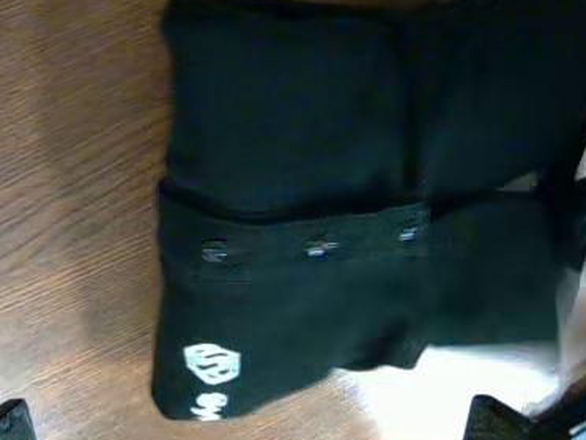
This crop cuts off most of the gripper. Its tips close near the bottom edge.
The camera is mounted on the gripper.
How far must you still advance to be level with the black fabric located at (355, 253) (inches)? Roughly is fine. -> The black fabric located at (355, 253) is 5 inches ahead.
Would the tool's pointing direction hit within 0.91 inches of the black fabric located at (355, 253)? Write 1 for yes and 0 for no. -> 0
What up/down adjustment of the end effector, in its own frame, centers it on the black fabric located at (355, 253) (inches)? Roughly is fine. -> For the arm to point straight at the black fabric located at (355, 253), its up/down shift in the gripper's own frame is 1 inch down.
